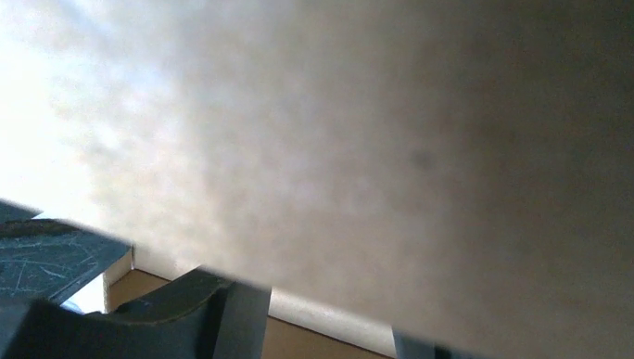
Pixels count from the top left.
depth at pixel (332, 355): 16.4 cm
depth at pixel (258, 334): 11.6 cm
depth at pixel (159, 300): 7.7 cm
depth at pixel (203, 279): 8.9 cm
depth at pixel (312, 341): 16.7 cm
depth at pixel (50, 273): 12.5 cm
